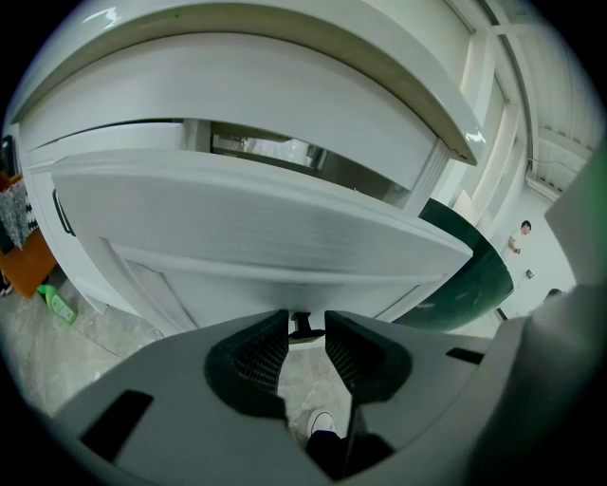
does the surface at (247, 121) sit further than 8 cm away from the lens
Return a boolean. true
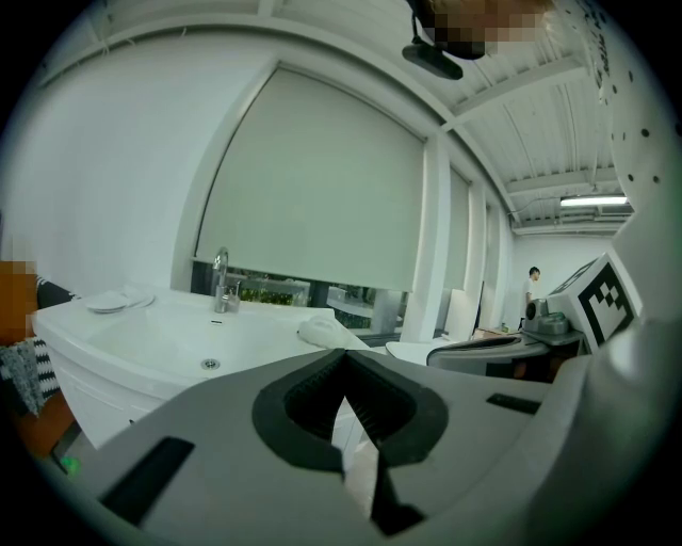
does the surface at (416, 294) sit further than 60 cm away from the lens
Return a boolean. true
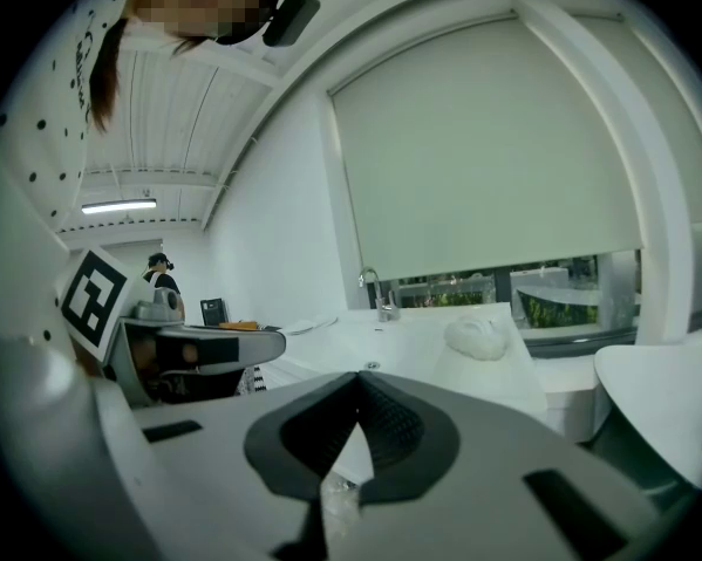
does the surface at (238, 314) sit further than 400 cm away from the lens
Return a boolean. false
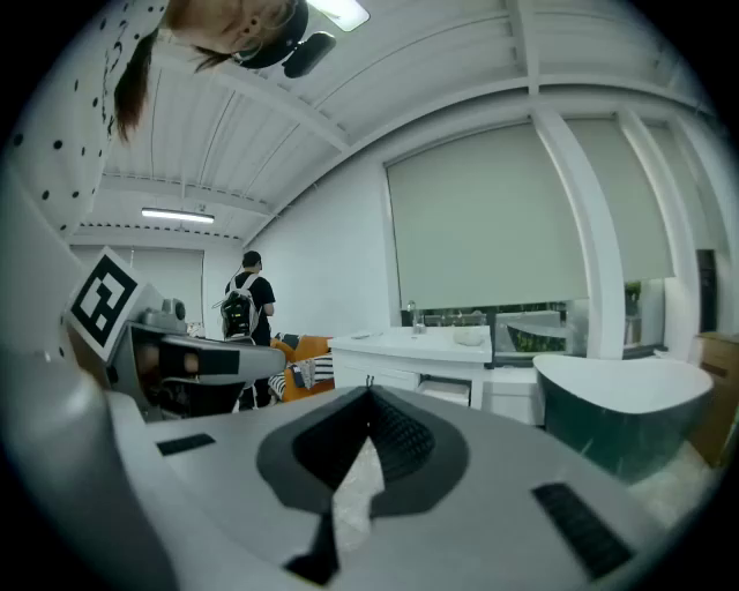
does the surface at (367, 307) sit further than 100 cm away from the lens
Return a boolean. true
